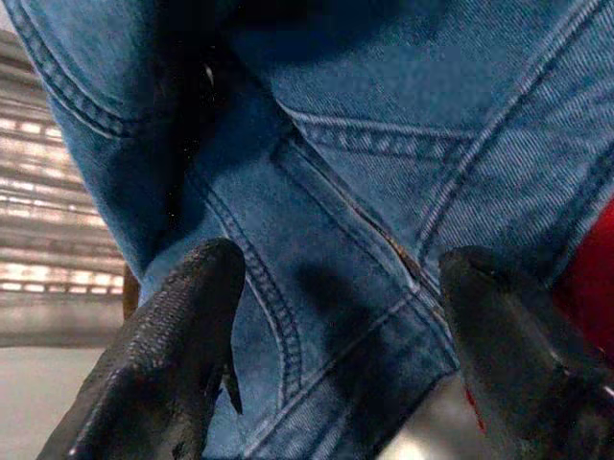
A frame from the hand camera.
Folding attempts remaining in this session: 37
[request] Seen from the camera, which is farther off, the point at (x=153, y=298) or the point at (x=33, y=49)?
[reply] The point at (x=33, y=49)
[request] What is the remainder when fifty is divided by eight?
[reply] Two
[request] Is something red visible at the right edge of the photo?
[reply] Yes, it is
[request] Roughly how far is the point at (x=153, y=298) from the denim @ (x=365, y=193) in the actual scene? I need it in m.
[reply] 0.074 meters
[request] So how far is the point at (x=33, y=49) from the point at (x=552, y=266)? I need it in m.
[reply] 0.147 meters
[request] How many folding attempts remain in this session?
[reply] There are 37 folding attempts remaining in this session.
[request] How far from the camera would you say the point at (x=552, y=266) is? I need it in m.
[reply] 0.097 meters
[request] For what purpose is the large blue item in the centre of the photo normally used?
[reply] Being worn as clothing
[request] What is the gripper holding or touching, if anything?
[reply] A denim garment
